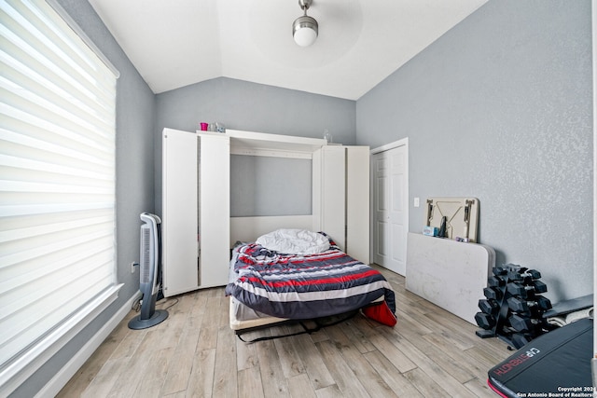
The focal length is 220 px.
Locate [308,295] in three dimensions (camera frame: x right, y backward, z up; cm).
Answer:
(8, -175, -77)

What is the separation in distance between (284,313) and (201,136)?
2.29 meters

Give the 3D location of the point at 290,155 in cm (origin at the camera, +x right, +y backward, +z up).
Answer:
(-13, -373, 74)

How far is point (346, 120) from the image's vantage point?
4188 mm

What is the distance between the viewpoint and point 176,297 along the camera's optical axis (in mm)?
2645

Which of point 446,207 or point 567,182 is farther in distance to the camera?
point 446,207

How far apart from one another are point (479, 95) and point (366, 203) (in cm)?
188

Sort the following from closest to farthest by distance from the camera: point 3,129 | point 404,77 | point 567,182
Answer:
point 3,129, point 567,182, point 404,77

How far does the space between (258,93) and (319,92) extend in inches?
42.4

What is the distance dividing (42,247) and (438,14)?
3.80 meters

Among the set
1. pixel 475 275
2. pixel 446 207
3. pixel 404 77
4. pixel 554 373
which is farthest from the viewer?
pixel 404 77

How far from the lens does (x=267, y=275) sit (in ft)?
6.52

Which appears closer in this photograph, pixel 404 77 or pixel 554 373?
pixel 554 373

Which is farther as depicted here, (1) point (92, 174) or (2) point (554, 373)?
(1) point (92, 174)

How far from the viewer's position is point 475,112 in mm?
2262

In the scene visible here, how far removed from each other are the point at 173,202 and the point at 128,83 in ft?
4.39

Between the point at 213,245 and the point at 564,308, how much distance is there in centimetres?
320

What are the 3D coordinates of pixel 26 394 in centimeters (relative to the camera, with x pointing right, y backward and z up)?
(-140, -114, -101)

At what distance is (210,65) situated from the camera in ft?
9.98

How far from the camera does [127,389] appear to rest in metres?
1.37

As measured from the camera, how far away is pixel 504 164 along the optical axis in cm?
203

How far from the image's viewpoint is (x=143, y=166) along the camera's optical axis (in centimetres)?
274

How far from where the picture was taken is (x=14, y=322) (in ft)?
3.58
